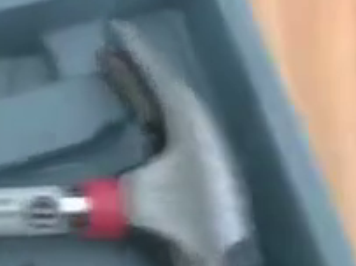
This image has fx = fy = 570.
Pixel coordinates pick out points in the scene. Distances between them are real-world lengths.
Input: Tell me the distance between the point at <265, 16> and the point at <50, 18>. Reply in plain English.
Output: Estimated: 7.2cm.
Input: Tell me the distance between the point at <94, 65> and the point at <349, 123>. Reply in plain English.
Output: Estimated: 8.2cm.
Input: Tell me the distance between the point at <186, 32> and the point at <244, 130>. Reply in plain English.
Output: Estimated: 3.0cm.
Input: Can you tell if the point at <265, 16> is more than 10cm away from the camera? True or false?
Output: true
Input: I want to know how far the point at <50, 18> is from the camera. Reply in plain English.
Output: Maybe 13.5cm.
Input: What depth does the camera see the point at <94, 65> at? Reply in plain English.
Output: It's roughly 13.8cm from the lens.
